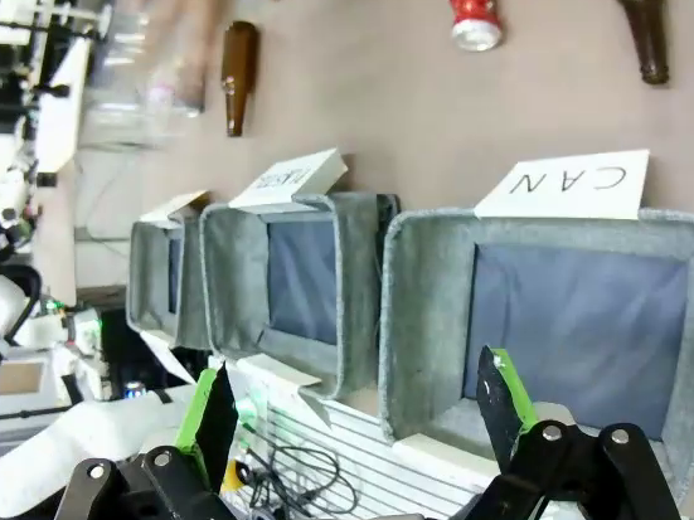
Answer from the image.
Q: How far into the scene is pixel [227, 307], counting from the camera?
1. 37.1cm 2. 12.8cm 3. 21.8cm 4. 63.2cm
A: 4. 63.2cm
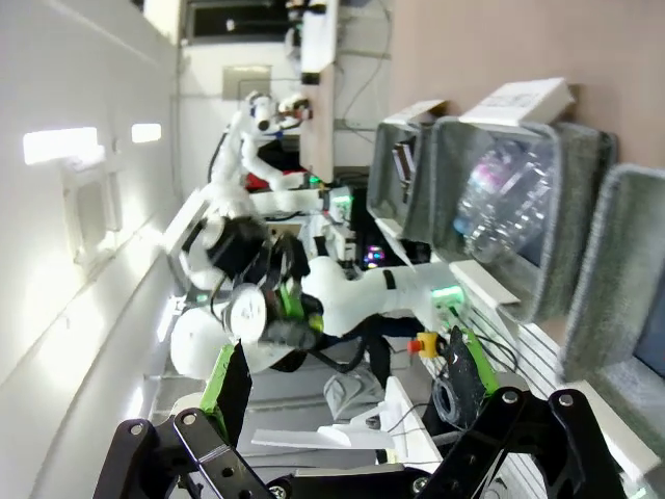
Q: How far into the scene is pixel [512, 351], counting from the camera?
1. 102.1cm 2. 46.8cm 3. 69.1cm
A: 3. 69.1cm
